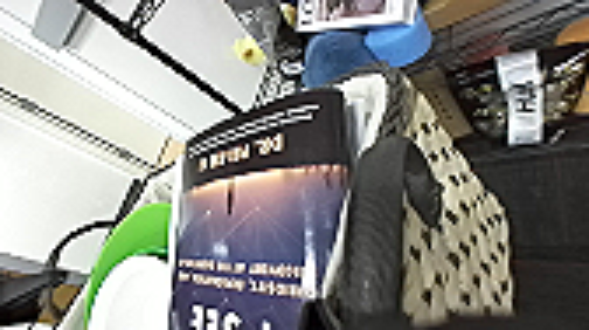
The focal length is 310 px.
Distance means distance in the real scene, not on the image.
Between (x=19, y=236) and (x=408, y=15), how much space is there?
288.4 centimetres

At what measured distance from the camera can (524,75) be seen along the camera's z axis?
600 millimetres

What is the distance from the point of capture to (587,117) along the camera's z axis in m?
0.701

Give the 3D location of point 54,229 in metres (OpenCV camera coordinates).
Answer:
(-1.817, 0.488, 2.384)

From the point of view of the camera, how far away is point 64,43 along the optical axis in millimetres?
1286

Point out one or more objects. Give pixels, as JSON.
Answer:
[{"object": "basket", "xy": [457, 229]}, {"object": "dark printed book", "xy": [254, 229]}]

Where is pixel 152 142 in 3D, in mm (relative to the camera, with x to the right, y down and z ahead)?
(-1286, -245, 2943)

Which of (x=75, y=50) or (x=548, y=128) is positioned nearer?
(x=548, y=128)

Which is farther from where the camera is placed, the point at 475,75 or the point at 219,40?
the point at 219,40

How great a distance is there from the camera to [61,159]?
7.787 feet

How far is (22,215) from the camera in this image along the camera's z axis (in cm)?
224.5

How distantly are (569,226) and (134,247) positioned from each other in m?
1.007

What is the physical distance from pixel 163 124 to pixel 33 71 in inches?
50.85

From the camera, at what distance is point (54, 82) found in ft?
7.571

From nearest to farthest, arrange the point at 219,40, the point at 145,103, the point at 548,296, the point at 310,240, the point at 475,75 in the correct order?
the point at 310,240, the point at 475,75, the point at 548,296, the point at 219,40, the point at 145,103

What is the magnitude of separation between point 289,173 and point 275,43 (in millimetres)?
698

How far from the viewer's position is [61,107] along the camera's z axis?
2.357 meters

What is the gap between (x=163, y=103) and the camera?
65.55 inches
